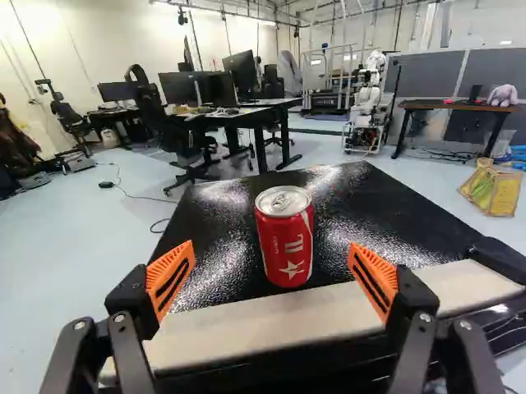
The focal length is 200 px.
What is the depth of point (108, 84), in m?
3.510
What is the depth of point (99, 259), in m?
1.412
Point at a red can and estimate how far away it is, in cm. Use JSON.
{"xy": [283, 207], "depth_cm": 18.3}
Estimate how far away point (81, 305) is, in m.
1.093
